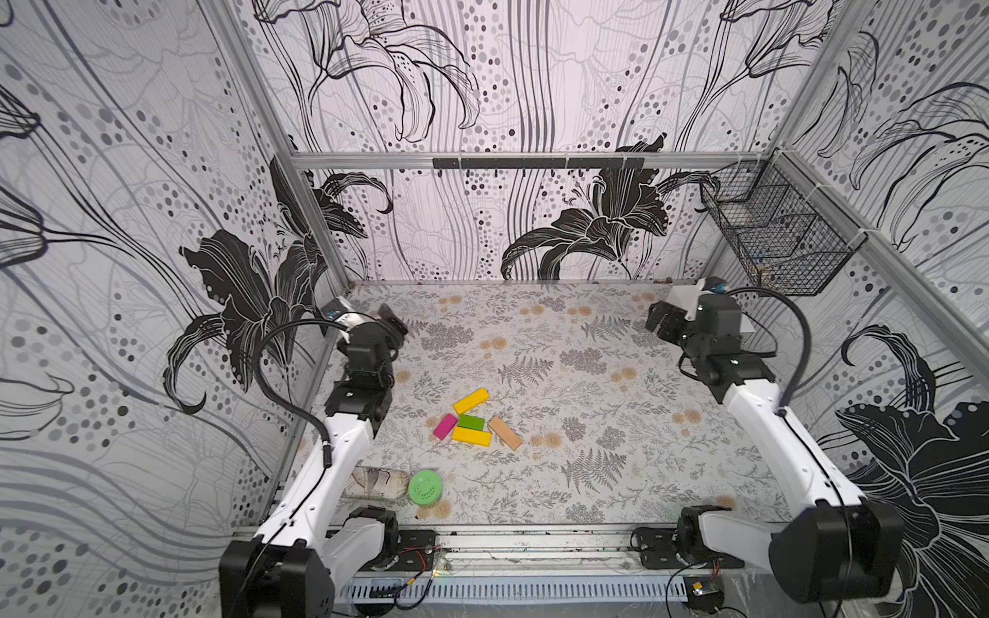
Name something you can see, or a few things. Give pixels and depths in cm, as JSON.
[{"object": "green round lid", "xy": [425, 487], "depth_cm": 79.1}, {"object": "black wire basket", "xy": [782, 228], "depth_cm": 90.8}]
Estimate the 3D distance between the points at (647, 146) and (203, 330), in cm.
104.3
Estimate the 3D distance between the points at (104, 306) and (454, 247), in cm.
79.0
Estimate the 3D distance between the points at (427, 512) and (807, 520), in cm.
66.4
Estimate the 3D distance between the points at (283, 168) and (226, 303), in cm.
38.5
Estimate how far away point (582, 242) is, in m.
1.16
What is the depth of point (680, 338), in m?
0.70
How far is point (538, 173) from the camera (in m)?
1.00
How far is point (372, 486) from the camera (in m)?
0.80
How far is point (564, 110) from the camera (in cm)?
86.9
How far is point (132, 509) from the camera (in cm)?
57.2
